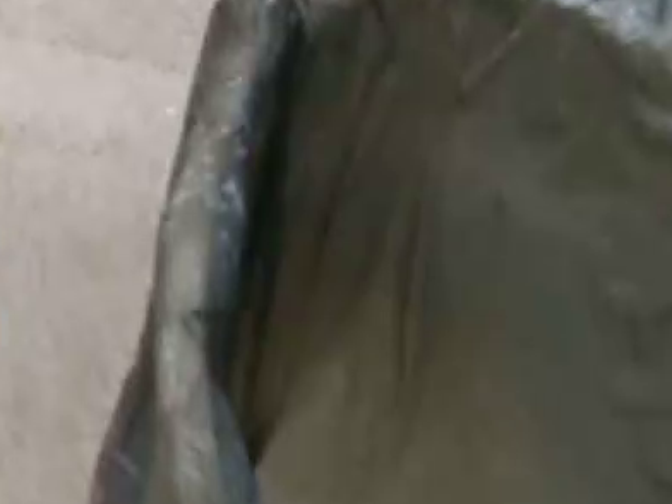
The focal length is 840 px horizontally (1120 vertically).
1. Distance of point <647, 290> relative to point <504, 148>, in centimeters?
Estimated: 6.5 centimeters.
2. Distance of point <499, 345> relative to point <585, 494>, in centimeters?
Estimated: 5.5 centimeters.
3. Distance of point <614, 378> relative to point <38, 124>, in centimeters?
Estimated: 32.3 centimeters.
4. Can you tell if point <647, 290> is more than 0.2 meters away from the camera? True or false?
True
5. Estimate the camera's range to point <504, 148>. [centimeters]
Approximately 30.9 centimeters.
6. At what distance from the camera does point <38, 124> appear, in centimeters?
47.4 centimeters, roughly.
